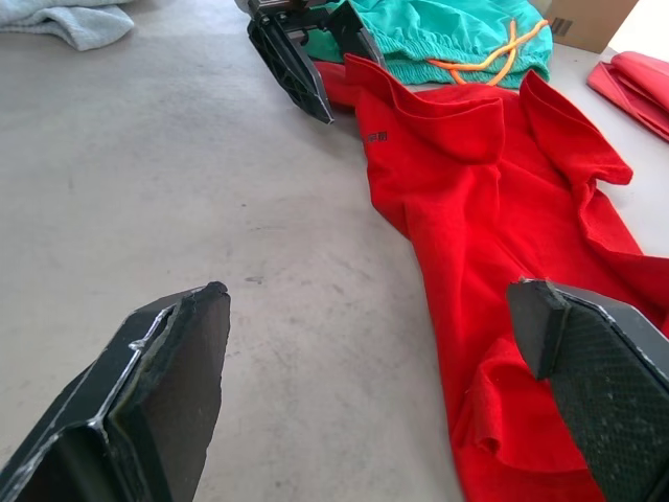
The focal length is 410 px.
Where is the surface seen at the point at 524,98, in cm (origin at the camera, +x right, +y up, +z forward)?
(16.7, 13.2, 35.2)

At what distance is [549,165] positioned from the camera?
12.83 inches

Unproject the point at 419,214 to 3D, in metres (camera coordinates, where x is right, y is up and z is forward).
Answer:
(0.051, 0.021, 0.239)

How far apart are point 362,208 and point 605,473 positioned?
7.86 inches

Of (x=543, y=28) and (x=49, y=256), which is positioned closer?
(x=49, y=256)

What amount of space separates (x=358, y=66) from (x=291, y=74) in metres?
0.05

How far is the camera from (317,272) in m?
0.22

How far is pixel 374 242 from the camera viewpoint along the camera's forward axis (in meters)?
0.24

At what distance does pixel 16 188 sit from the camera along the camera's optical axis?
21.4cm

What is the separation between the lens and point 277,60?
291mm

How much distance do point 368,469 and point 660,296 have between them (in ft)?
0.68

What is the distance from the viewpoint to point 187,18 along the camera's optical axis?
37.5 centimetres

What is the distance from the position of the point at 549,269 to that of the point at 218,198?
0.664ft

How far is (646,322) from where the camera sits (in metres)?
0.07

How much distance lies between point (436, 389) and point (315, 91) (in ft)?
0.67

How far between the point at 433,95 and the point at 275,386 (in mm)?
270

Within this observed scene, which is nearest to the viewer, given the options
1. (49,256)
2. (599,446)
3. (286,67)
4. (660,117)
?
(599,446)

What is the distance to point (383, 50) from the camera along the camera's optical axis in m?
0.36

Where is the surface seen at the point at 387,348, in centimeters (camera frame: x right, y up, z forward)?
(2.6, -4.8, 19.7)

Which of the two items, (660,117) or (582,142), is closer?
(582,142)

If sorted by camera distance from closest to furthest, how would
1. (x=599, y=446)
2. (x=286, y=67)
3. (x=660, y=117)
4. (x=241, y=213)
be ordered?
(x=599, y=446) < (x=241, y=213) < (x=286, y=67) < (x=660, y=117)

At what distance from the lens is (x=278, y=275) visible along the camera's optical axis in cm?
21.2

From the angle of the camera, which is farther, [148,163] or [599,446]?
[148,163]
